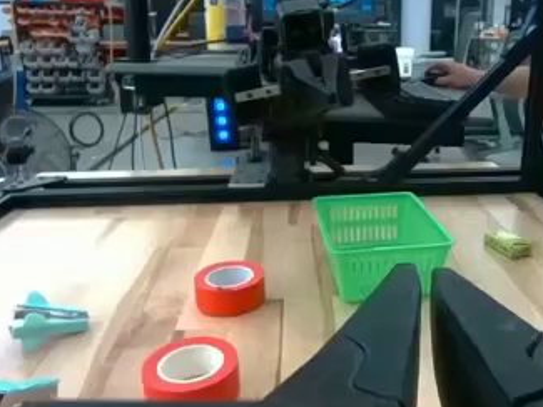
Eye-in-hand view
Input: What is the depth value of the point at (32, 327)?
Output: It's 47.1 cm away.
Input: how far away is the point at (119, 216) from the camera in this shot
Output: Its depth is about 73.8 cm.
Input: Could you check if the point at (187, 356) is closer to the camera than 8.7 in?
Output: No
